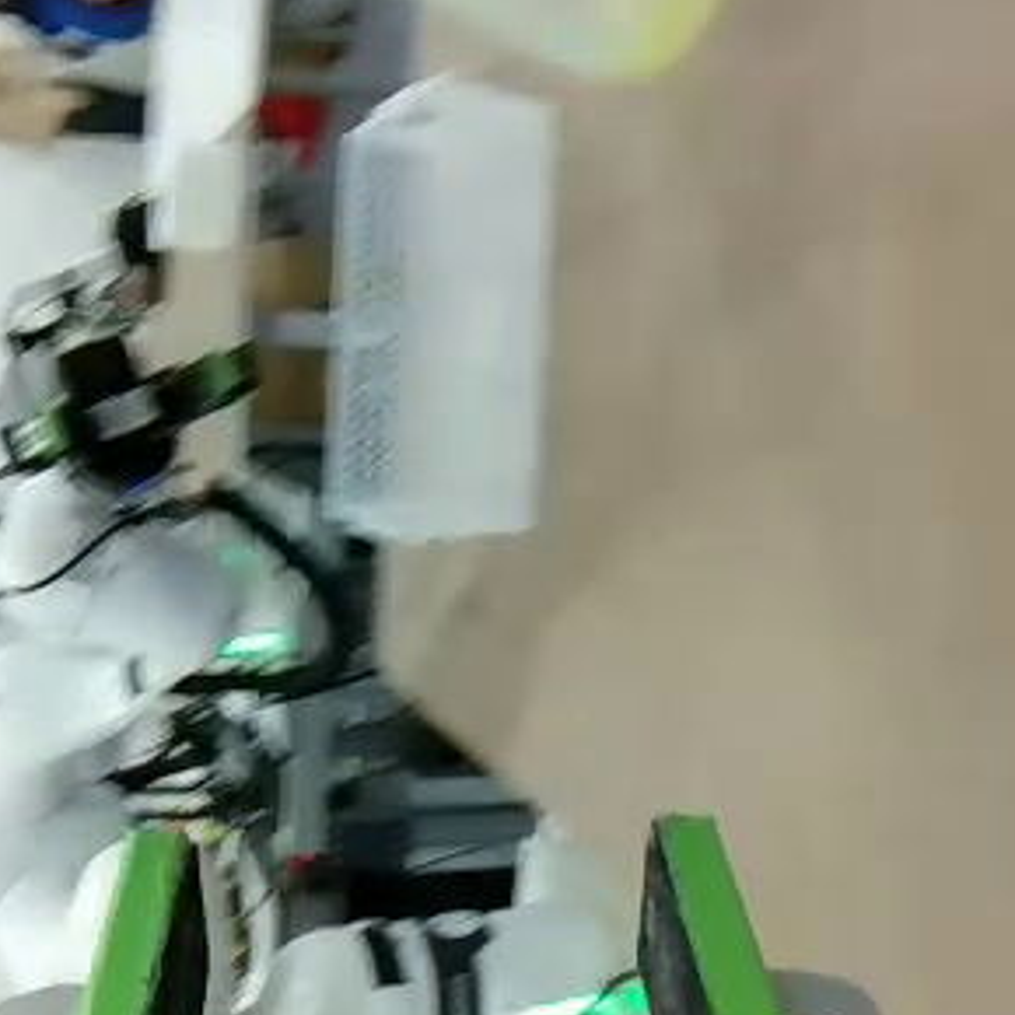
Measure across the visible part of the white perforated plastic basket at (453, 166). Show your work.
Real size ≈ 27.7 cm
Edges: (430, 538), (452, 77)
Apparent size = sqrt((452 - 430)^2 + (538 - 77)^2) = 462 px
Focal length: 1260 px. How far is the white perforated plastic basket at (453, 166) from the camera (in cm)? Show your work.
Depth = focal length * real size / apparent size = 1260 * 27.7 / 462 = 75.5 cm
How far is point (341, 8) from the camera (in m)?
4.50
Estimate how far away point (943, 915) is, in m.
0.42
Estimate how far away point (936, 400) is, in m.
0.44
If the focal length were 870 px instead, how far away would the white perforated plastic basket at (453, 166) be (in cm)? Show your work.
Depth = focal length * real size / apparent size = 870 * 27.7 / 462 = 52.2 cm
